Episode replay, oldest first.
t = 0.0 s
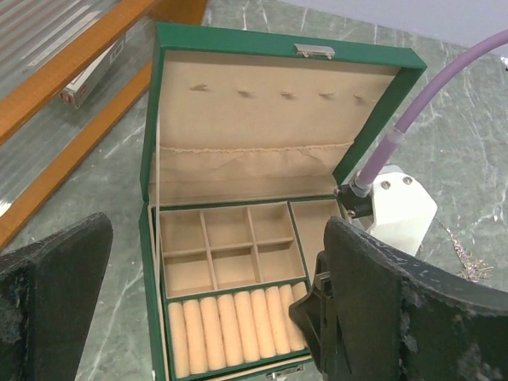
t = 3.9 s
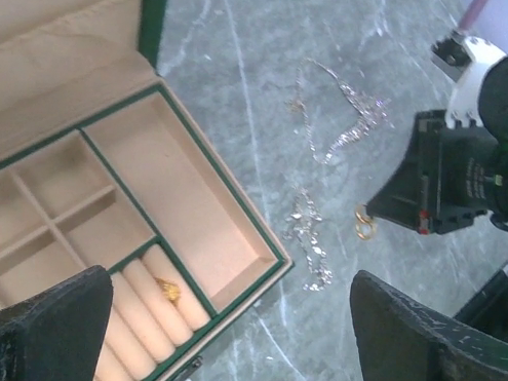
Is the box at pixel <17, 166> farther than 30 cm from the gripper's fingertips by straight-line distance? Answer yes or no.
No
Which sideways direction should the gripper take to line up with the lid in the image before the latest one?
Right
